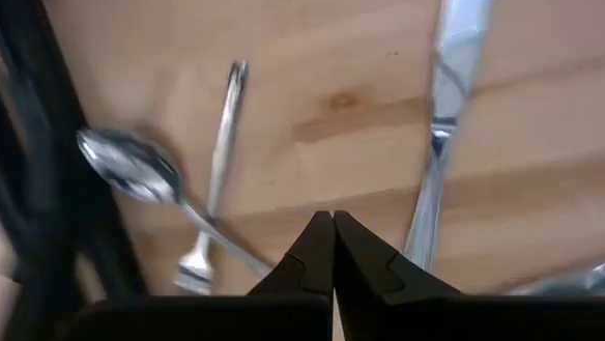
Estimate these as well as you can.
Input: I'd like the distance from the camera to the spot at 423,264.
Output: 0.196 metres.
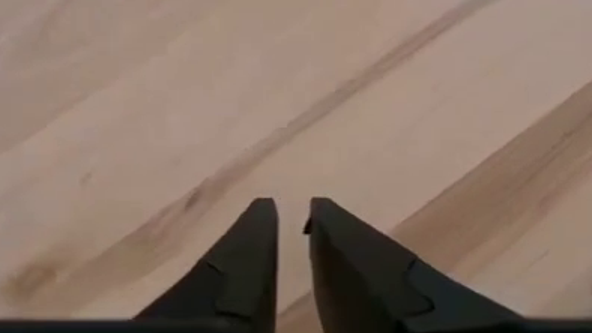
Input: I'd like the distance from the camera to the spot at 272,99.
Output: 0.163 metres.
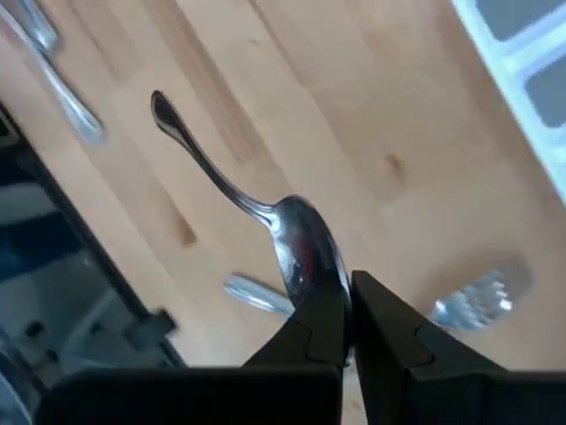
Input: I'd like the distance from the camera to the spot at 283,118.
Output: 0.270 metres.
